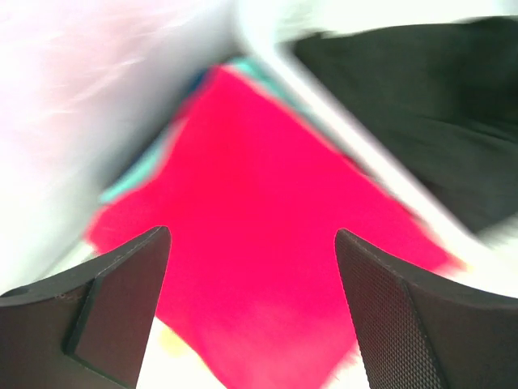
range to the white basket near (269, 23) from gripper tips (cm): 17.5
